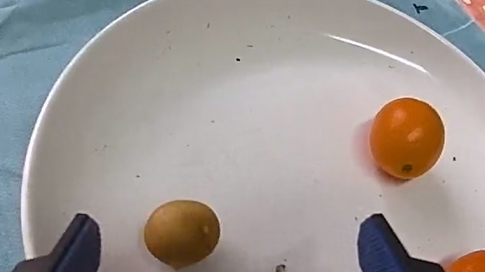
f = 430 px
Using top-left origin pixel coordinates, which of the yellow-green fruit @ (182, 233) or the small orange fruit @ (407, 138) has the minimum vertical coordinate?
The small orange fruit.

To help someone find the small orange fruit @ (407, 138), should I tell them to look right of the yellow-green fruit @ (182, 233) in the image?
Yes.

If the small orange fruit @ (407, 138) got shoved toward the yellow-green fruit @ (182, 233), would it move to the right from the camera's view?
No.

